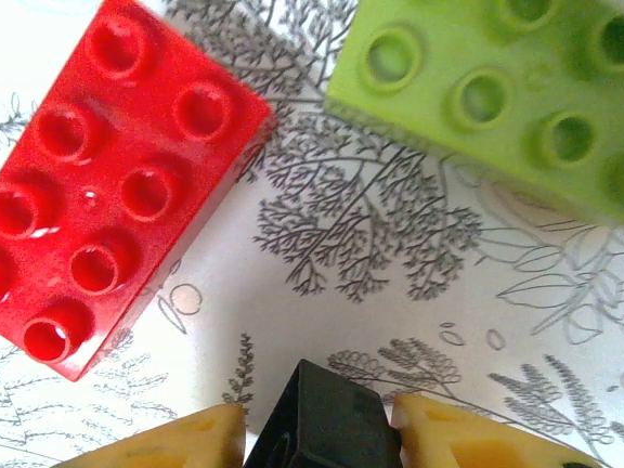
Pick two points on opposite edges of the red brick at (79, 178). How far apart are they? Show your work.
Real size ≈ 3.1 cm
Edge pixels: (22, 136), (172, 248)
Apparent size = √((172 − 22)² + (248 − 136)²) = 187 px
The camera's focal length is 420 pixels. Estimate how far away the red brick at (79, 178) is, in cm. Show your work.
Distance = focal length × real size ÷ apparent size = 420 × 3.1 ÷ 187 = 7.0 cm
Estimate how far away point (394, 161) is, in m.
0.09
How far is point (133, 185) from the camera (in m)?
0.07
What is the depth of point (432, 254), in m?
0.09
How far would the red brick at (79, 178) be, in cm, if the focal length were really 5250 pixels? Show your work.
Distance = focal length × real size ÷ apparent size = 5250 × 3.1 ÷ 187 = 87.0 cm
